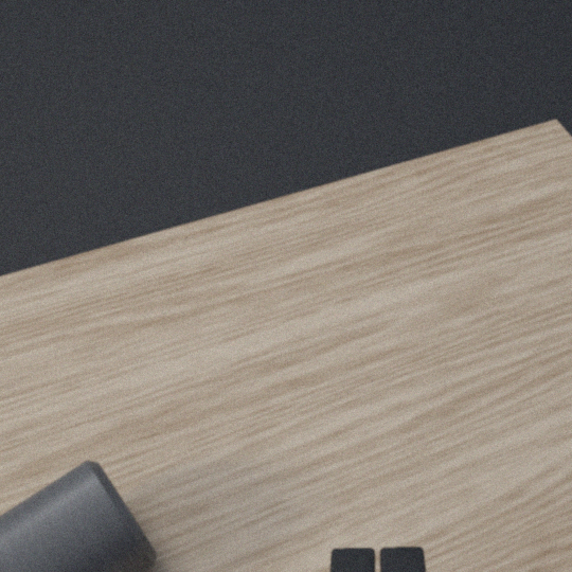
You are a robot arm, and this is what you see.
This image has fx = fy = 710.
| the plug left or right of hand | Left |
| sideways move to pixel (220, 269) | 72 millimeters to the left |
| the plug forward separation from the jaw tips along the gripper's pointing direction | 76 millimeters |
